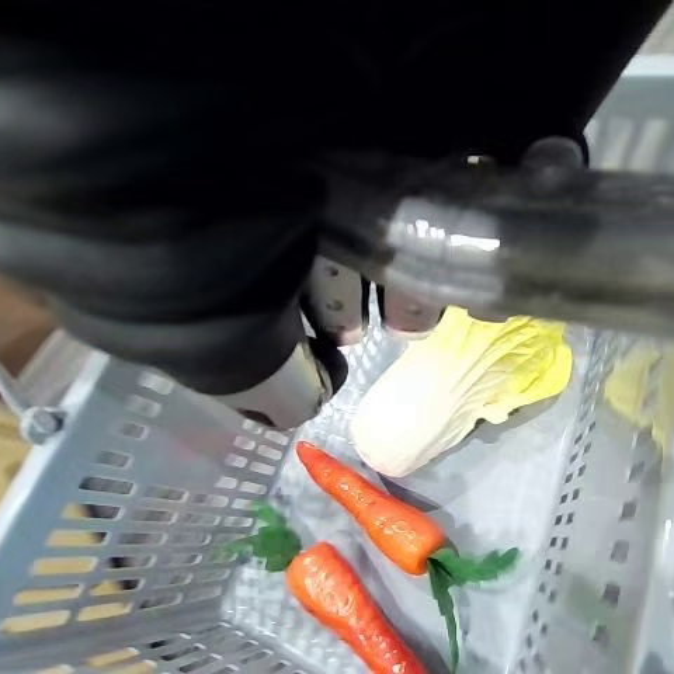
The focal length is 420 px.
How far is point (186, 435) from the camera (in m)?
0.29
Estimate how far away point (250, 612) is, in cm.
34.6
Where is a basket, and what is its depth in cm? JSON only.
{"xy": [97, 572], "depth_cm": 25.4}
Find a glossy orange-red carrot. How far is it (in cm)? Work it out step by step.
Location: (322, 579)
Edge pixels: (336, 634), (376, 602)
Size in pixels = √((376 - 336)² + (634 - 602)²) = 51 px
Physical size ≈ 3.3 cm
Distance = focal length × physical size / size in pixels = 420 × 3.3 / 51 = 27.2 cm
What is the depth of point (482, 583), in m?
0.29
